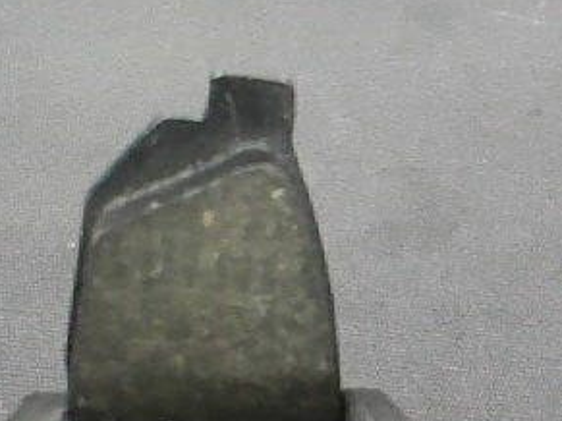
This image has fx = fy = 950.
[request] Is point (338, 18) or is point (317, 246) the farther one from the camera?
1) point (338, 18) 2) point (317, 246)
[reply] 1
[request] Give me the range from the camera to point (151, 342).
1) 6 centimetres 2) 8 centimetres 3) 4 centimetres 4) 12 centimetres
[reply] 4
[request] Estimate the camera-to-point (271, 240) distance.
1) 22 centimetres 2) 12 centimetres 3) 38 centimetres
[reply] 2
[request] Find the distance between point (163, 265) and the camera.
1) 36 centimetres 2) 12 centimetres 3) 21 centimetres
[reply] 2
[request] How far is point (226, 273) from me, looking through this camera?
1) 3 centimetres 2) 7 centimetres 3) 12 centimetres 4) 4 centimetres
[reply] 3
